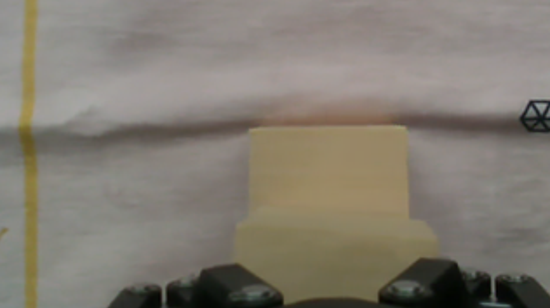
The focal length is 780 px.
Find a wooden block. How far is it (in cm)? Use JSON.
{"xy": [326, 167], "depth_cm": 29.5}
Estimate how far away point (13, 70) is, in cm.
35.1
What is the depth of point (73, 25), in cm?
35.3
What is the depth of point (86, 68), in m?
0.35
